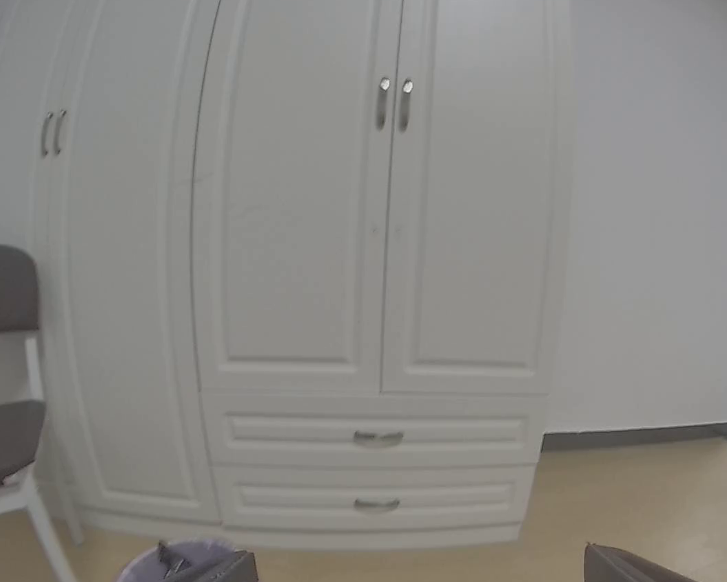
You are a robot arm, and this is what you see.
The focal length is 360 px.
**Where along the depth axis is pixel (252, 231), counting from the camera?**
The depth is 72.6 centimeters.

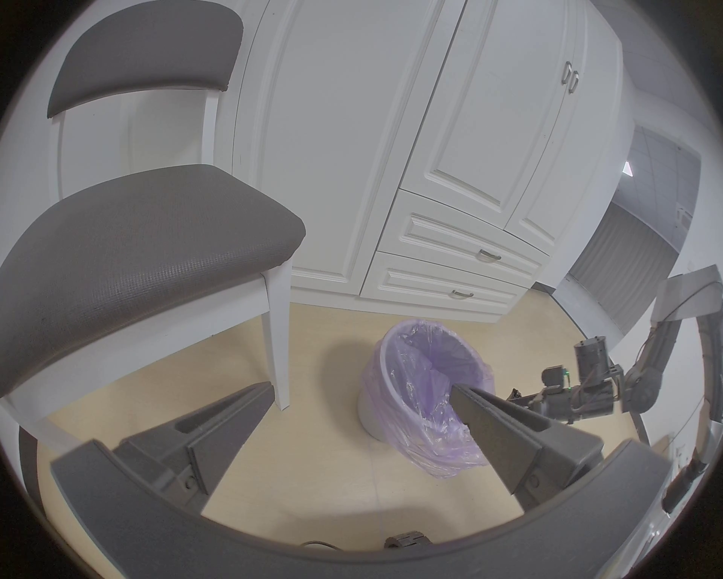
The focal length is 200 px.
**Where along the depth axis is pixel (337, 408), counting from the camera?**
The depth is 43.8 centimeters.

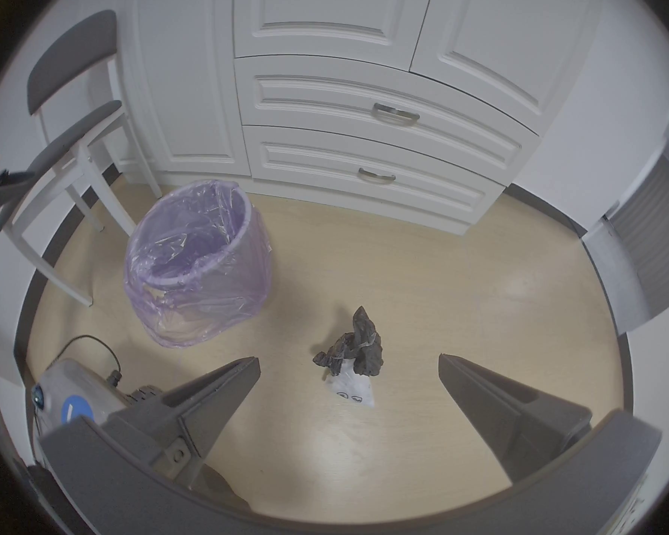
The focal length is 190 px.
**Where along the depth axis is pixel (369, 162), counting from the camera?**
The depth is 49.2 centimeters.

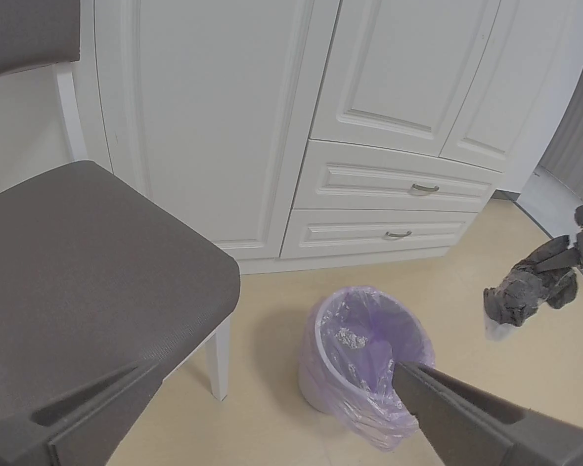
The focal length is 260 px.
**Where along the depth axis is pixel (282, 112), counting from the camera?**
The depth is 46.7 centimeters.

